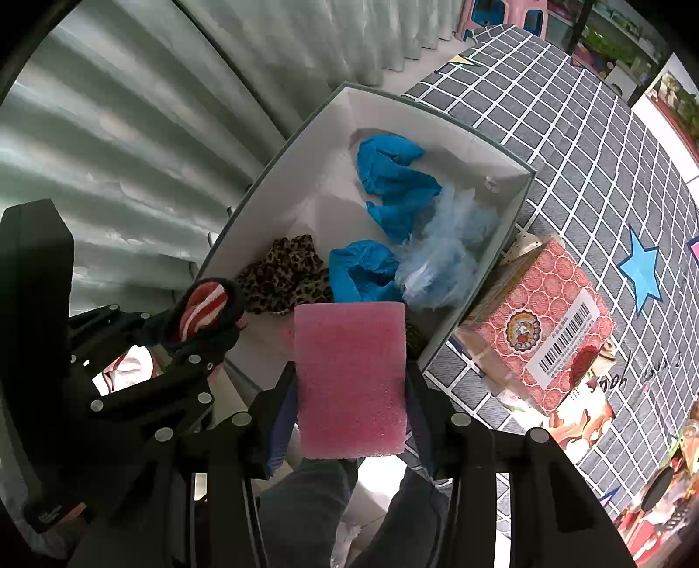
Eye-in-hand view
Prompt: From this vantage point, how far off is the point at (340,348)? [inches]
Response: roughly 4.2 inches

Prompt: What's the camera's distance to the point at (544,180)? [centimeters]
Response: roughly 24.8 centimeters

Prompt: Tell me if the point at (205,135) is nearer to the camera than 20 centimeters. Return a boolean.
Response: false

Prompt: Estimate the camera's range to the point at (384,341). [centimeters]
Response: roughly 10.6 centimeters

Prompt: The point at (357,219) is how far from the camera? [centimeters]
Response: roughly 28.5 centimeters

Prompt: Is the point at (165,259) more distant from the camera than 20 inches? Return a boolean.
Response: true

